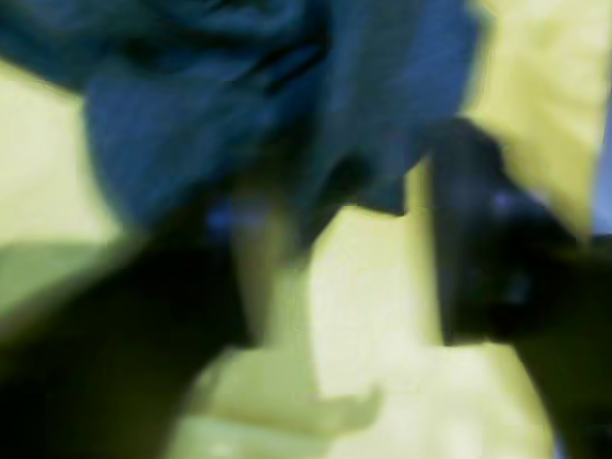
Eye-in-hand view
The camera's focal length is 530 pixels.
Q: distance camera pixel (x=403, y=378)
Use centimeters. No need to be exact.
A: Approx. 23 cm.
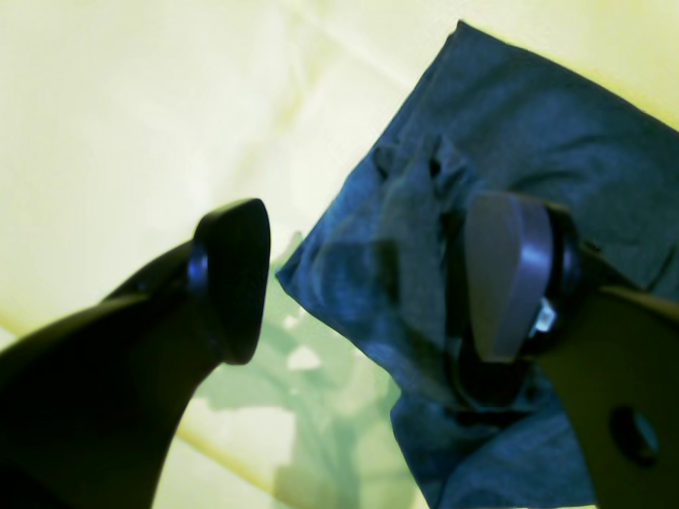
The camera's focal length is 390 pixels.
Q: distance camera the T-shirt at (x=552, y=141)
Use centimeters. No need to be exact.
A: Approx. 21 cm.
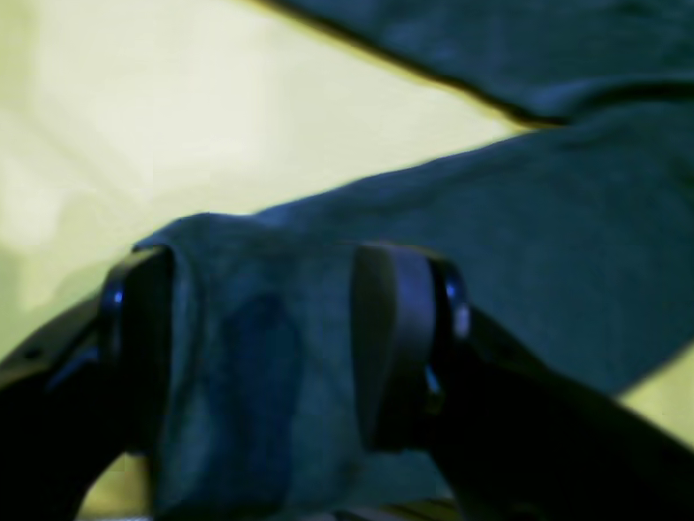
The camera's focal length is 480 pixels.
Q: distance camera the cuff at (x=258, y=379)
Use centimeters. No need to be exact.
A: Approx. 14 cm.
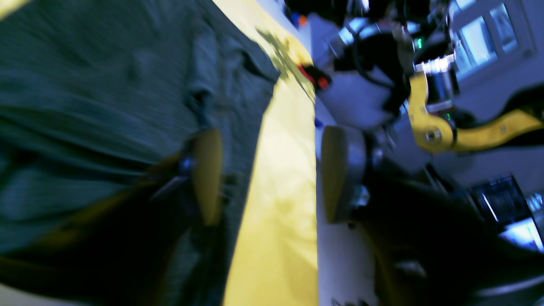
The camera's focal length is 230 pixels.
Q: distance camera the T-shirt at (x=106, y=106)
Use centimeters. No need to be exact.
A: Approx. 15 cm.
